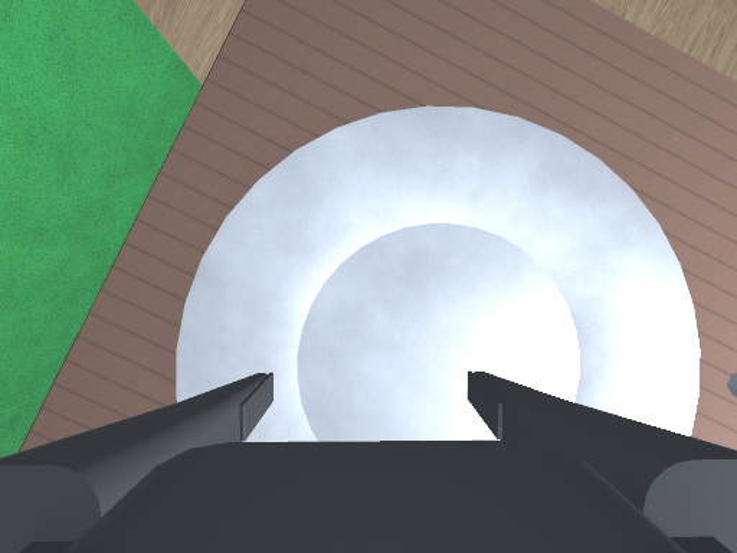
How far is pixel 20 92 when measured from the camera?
36.8 centimetres

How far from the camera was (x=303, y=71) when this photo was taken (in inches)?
6.50

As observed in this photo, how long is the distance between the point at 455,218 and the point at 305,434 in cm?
13.7

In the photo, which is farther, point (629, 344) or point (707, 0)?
point (707, 0)

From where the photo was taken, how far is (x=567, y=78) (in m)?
0.17

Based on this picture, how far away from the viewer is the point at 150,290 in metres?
0.16

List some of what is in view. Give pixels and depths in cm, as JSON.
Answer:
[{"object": "plate", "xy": [439, 284], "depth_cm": 16.5}]

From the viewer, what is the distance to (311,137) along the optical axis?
16.6 cm

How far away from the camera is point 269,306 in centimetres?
15.6

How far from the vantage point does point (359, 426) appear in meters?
0.17

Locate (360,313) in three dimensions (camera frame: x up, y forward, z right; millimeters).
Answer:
(-19, 164, -4)

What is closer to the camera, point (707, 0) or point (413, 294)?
point (413, 294)

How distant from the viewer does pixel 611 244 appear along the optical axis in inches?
6.34

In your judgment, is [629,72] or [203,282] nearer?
[203,282]

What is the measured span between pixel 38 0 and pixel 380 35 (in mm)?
448

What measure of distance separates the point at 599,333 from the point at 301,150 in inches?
7.12

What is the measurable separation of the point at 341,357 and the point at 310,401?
0.03m

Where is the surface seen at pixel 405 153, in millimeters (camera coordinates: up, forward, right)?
(61, 156, 18)
